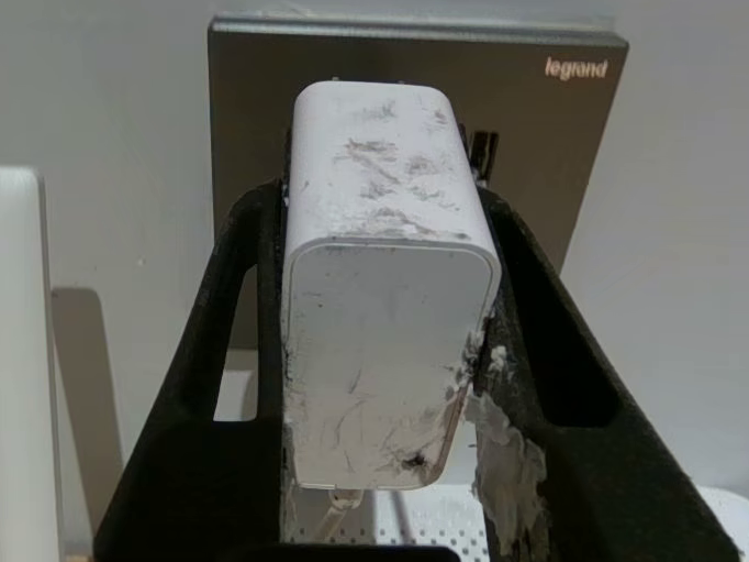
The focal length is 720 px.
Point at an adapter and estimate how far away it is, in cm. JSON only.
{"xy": [386, 296], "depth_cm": 10.2}
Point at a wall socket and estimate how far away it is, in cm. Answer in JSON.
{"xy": [550, 119], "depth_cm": 15.9}
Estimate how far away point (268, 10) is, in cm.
15.3
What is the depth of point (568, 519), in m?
0.076
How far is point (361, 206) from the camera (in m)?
0.102
